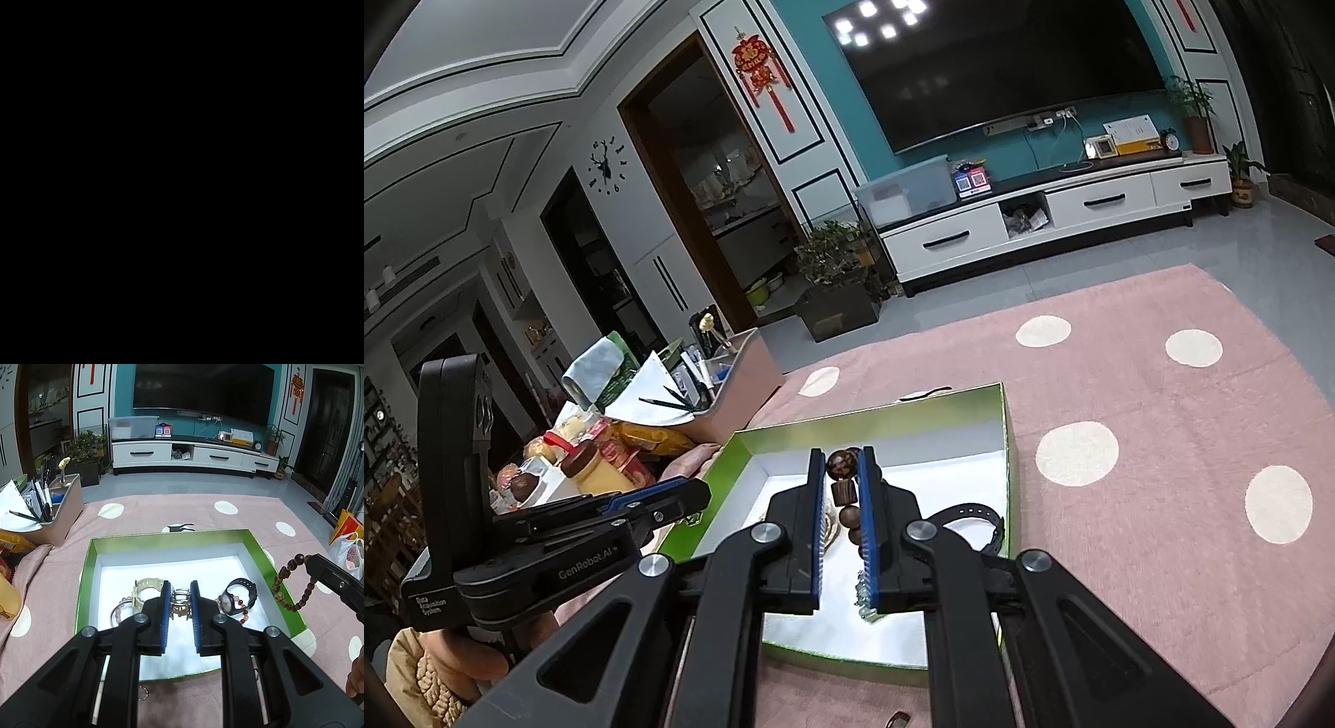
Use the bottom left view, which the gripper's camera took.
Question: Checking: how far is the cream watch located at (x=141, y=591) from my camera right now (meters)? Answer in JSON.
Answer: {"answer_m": 0.269}

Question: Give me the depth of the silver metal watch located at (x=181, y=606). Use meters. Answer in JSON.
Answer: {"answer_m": 0.115}

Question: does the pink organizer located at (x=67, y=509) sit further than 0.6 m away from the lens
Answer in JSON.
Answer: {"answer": false}

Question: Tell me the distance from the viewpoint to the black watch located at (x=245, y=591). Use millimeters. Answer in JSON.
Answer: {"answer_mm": 289}

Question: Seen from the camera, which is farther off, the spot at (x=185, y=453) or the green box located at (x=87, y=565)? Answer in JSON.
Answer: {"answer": "spot at (x=185, y=453)"}

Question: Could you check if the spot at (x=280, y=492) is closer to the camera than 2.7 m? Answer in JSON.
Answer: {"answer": true}

